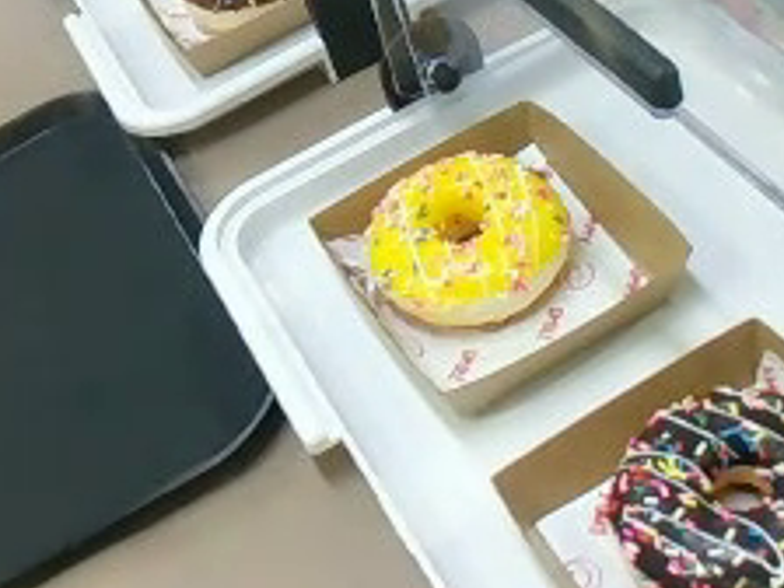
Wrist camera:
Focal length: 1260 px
Input: Does the yellow donut at (470, 232) have a width larger than 4 cm? True or false?
Output: True.
Input: Not the pixel distance, the real one: how far is the black tray at (12, 362) from the yellow donut at (470, 232)?
Output: 25.4 cm.
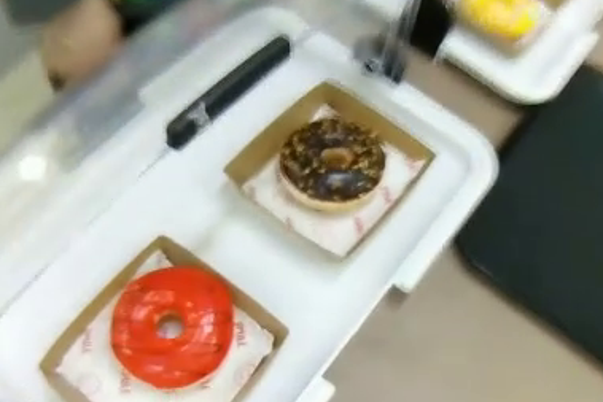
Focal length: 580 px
Input: Does the red-glazed donut at (190, 294) have a width larger than 5 cm? True or false?
Output: True.
Input: Not the pixel distance, the real one: how far is the yellow donut at (501, 8) from the red-glazed donut at (190, 294)?
Output: 47.9 cm.
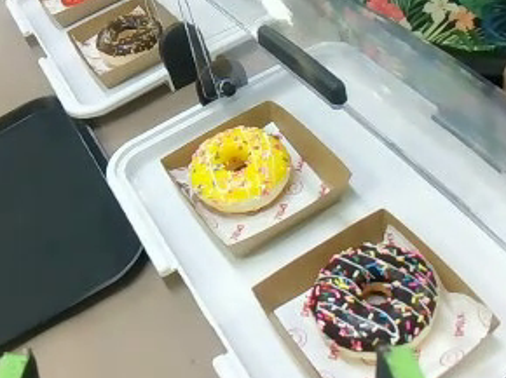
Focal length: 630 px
Input: Not the pixel distance, the real one: how far is the black tray at (13, 230) from the yellow donut at (241, 166)?
Output: 25.5 cm.
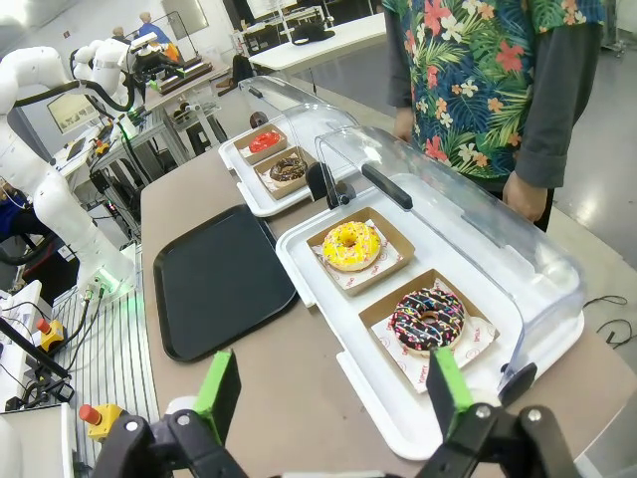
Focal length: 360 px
Input: Not the pixel distance, the real one: how far is the red-glazed donut at (266, 139) from the white display tray at (401, 412)?
Output: 78.1 cm.
